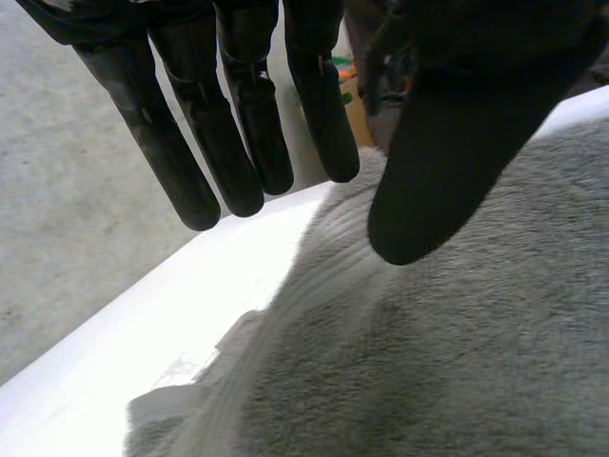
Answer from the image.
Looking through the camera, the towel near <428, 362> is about 18 cm away.
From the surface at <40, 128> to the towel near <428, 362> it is 71 cm.
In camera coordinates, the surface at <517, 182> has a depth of 31 cm.
